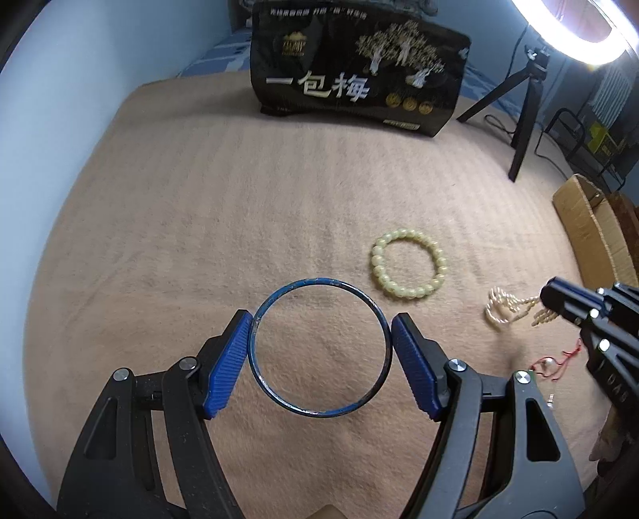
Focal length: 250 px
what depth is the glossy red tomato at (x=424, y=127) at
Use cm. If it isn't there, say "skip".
skip
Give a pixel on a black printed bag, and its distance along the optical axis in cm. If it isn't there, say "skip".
(x=360, y=76), 21.2 centimetres
